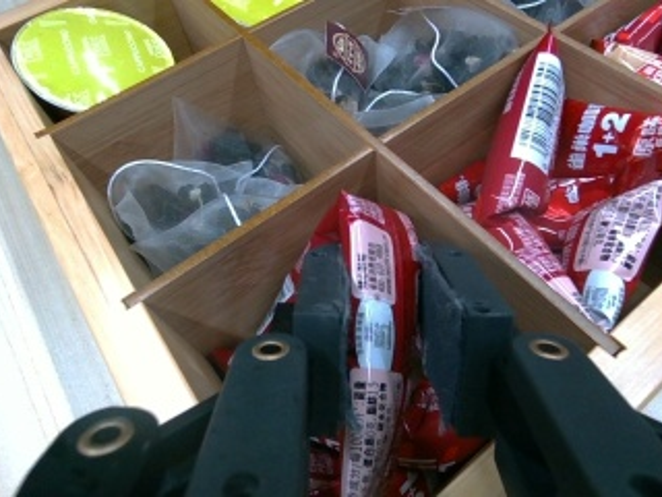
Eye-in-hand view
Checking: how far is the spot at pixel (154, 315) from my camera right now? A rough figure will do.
Close to 10 centimetres.

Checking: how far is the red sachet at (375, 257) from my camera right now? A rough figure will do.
Close to 8 centimetres.

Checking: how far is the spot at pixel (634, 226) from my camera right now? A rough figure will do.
Close to 10 centimetres.

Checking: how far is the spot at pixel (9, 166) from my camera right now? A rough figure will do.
Close to 24 centimetres.

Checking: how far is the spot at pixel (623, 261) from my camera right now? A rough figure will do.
Close to 9 centimetres.

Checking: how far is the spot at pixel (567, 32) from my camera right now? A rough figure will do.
Close to 14 centimetres.

